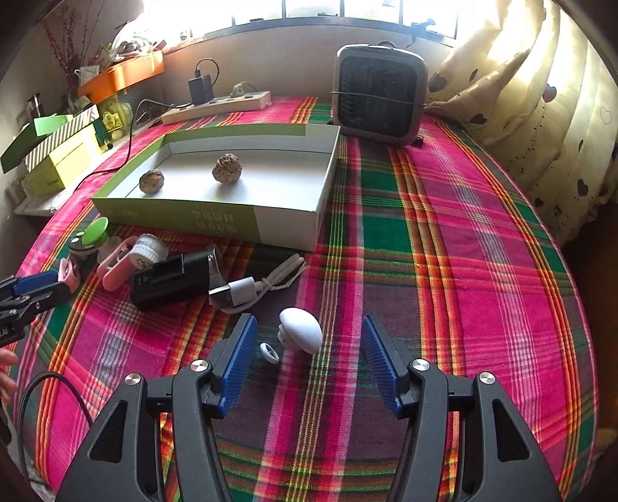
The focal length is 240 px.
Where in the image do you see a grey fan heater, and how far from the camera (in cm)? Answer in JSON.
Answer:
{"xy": [381, 95], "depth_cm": 22.2}

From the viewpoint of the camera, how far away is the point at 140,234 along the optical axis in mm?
178

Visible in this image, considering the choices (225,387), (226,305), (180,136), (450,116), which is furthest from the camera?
(450,116)

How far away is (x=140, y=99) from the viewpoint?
1.381 ft

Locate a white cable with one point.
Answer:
[263,286]

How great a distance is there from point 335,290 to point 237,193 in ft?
0.419

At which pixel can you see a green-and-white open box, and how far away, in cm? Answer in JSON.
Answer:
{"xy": [247, 220], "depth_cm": 14.7}

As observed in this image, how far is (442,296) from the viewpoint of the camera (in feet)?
0.447

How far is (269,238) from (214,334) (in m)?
0.071

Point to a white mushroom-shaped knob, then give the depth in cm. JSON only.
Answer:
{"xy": [300, 334], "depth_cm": 10.2}

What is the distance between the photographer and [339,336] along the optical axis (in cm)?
12.4

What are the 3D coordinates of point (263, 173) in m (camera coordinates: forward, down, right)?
(0.224, -0.086, -0.044)

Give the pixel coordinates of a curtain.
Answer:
[541, 116]

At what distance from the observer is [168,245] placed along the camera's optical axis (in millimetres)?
169

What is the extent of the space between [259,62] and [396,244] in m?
0.587

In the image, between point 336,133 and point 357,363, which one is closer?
point 357,363

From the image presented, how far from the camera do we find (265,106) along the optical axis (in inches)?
16.13

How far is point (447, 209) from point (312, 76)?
1.600ft

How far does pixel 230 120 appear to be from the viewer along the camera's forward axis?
365mm

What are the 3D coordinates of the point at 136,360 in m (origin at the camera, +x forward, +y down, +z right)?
(0.110, 0.063, -0.106)

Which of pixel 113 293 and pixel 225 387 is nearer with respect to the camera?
pixel 225 387

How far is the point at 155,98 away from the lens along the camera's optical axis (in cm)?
47.4
